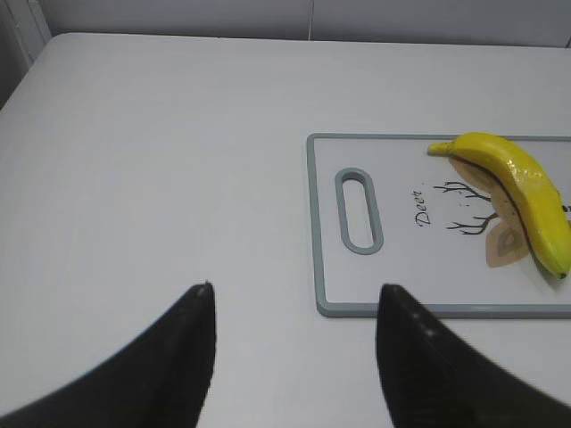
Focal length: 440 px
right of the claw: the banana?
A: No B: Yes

B

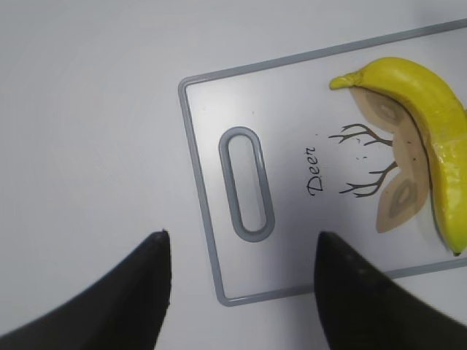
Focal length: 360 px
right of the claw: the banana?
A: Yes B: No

A

